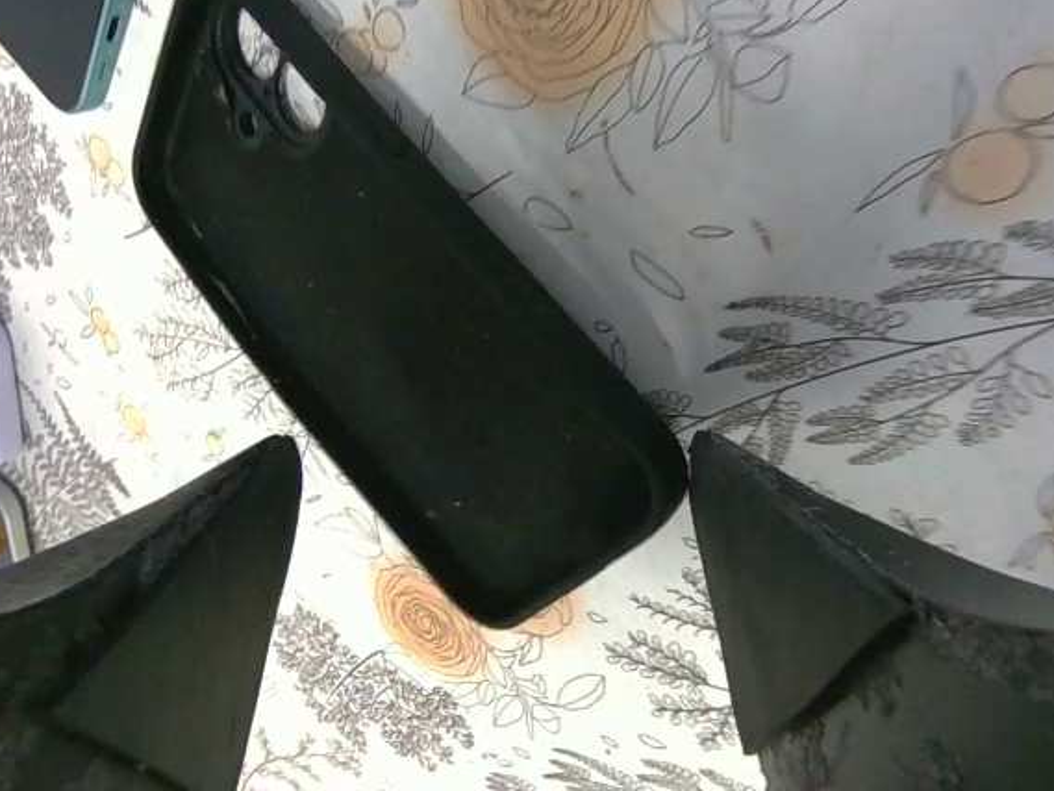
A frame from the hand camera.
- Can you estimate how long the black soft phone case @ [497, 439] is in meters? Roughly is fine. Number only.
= 0.15
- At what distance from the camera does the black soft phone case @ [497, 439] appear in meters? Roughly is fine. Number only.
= 0.18
